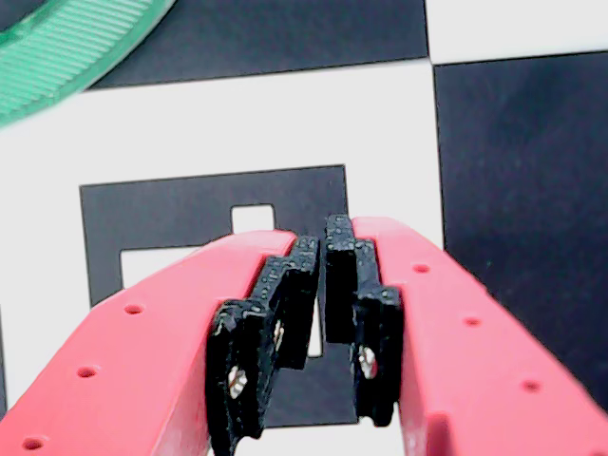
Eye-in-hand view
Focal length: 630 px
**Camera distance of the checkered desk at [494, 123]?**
I'd say 15.8 cm.

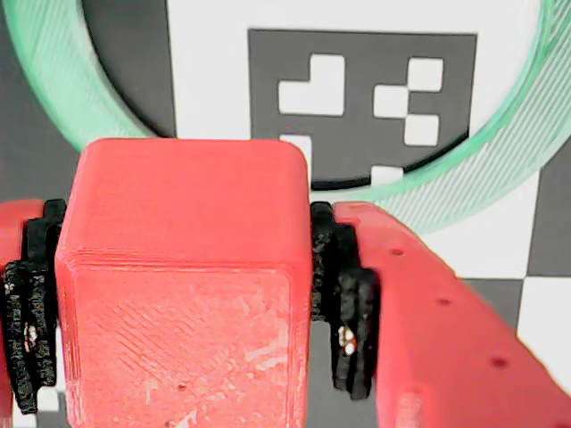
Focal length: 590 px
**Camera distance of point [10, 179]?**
I'd say 24.3 cm.

